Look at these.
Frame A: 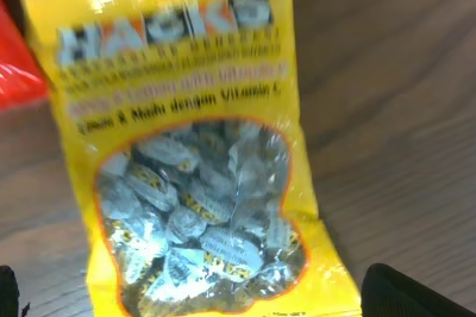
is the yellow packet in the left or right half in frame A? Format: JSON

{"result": "left"}

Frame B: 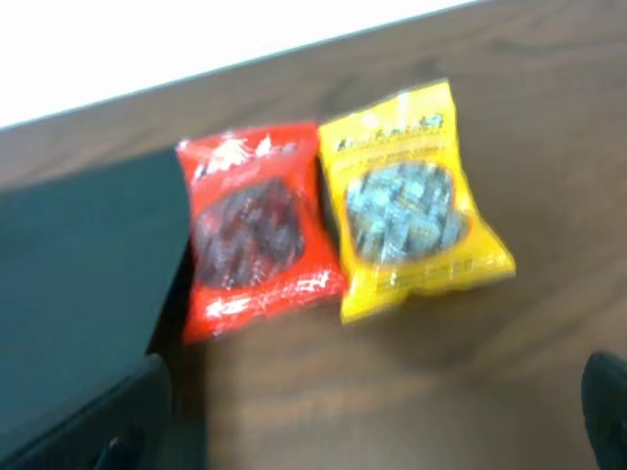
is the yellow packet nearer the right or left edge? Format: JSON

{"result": "right"}

